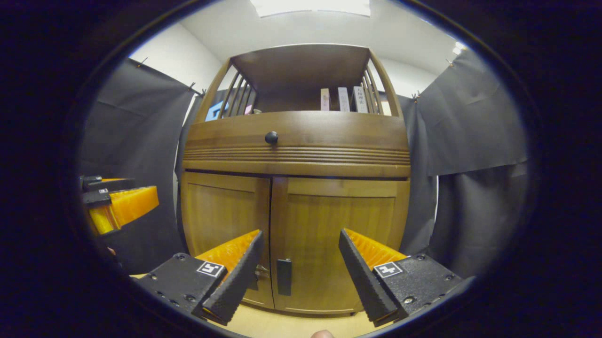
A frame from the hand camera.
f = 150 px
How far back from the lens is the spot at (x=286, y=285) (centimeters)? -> Estimated at 25.8 centimetres.
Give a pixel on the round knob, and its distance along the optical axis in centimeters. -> (x=271, y=137), 26.8 centimetres
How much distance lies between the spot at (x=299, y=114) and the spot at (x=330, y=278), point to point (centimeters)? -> That's roughly 40.2 centimetres.
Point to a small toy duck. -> I can't answer that: there isn't a small toy duck in the photo.
